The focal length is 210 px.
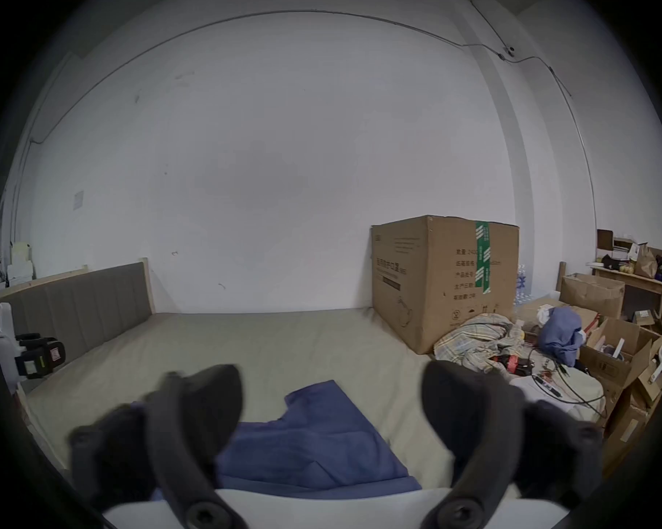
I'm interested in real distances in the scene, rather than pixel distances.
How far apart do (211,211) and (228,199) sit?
0.133 m

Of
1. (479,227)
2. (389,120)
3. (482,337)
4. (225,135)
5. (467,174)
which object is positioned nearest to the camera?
(482,337)

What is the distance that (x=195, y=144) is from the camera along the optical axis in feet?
3.305

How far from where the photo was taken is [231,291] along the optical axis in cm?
115.5

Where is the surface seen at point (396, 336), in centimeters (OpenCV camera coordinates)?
(28.0, 30.8, 82.5)

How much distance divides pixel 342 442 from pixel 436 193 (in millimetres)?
1419

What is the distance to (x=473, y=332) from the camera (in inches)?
23.12

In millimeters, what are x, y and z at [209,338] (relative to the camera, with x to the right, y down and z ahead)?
(-548, 330, 787)

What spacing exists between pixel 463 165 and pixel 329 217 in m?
1.100

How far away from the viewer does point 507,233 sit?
25.71 inches

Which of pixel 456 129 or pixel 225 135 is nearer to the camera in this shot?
pixel 225 135

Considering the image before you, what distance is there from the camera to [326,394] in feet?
1.526

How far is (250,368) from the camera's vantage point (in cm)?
59.7

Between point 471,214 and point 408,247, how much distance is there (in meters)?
0.969

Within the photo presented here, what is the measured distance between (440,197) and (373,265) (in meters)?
0.675

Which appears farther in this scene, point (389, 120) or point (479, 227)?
point (389, 120)

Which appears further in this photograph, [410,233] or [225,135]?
[225,135]

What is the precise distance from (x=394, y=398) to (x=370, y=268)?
2.815 ft

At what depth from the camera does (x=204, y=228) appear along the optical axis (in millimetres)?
1093

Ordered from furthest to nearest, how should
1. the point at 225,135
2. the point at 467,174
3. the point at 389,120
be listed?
the point at 467,174 → the point at 389,120 → the point at 225,135

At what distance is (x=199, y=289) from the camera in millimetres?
1128

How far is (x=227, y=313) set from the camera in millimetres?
1171

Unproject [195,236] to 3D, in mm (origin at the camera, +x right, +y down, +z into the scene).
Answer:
(-831, -175, 1091)
